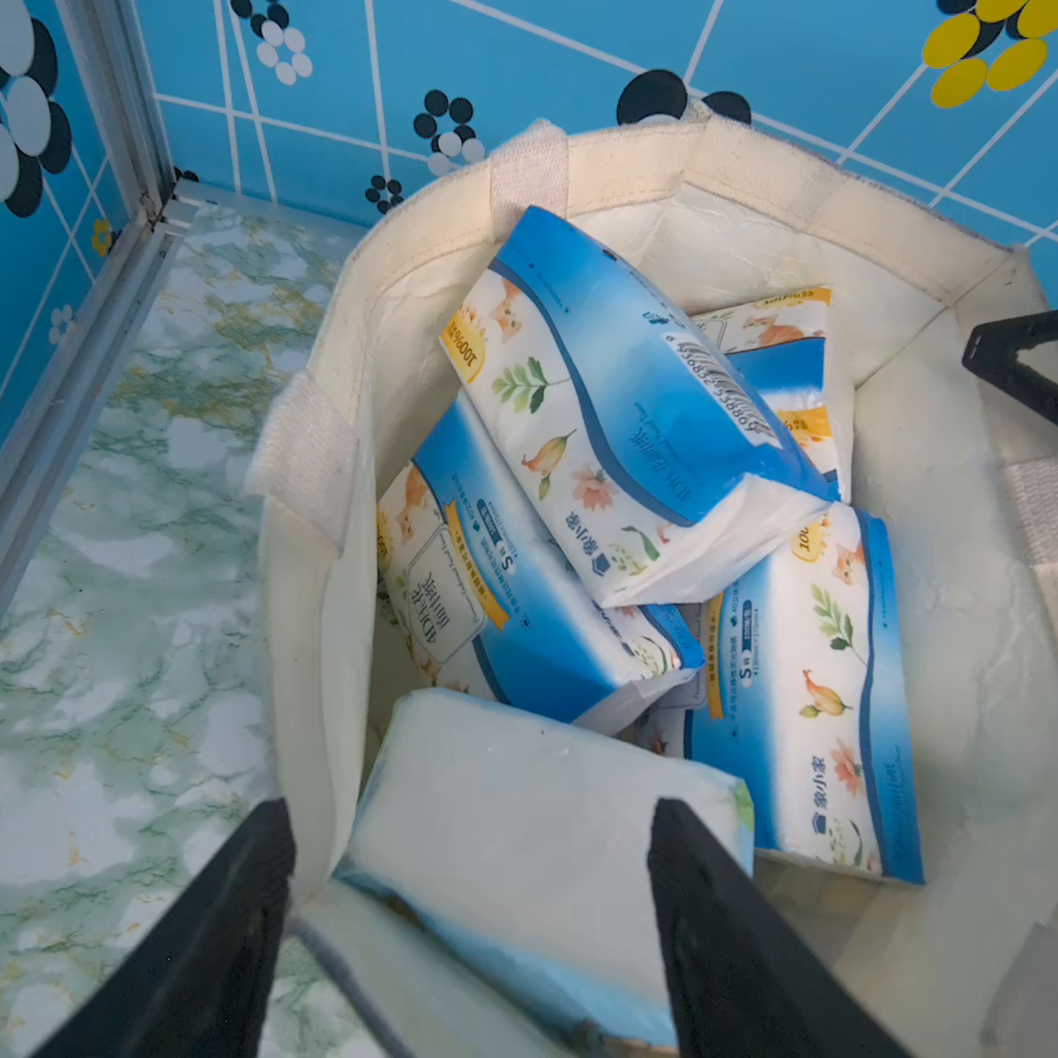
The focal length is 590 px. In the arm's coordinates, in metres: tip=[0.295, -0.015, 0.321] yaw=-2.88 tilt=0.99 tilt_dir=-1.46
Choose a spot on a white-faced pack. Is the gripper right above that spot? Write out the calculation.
White-faced pack: at (527, 824)
Going straight down, the gripper lands at: (398, 839)
Error right in the picture ≈ 0.035 m
Error up in the picture ≈ 0.003 m
Picture right, in the arm's axes = (cos(yaw), sin(yaw)) = (cos(-2.88), sin(-2.88)) = (-0.966, -0.259)
Picture up, in the arm's axes = (-sin(yaw), cos(yaw)) = (0.259, -0.966)
Move = error right × picture right + error up × picture up = 0.035 × (-0.966, -0.259) + 0.003 × (0.259, -0.966) = (-0.033, -0.012) m
New position = tip + move = (0.295, -0.015) + (-0.033, -0.012) = (0.262, -0.027) m
Length of the move = √((-0.033)² + (-0.012)²) = 0.035 m
Lined up (within 0.02 m)? 0.035 ≥ 0.02, so no
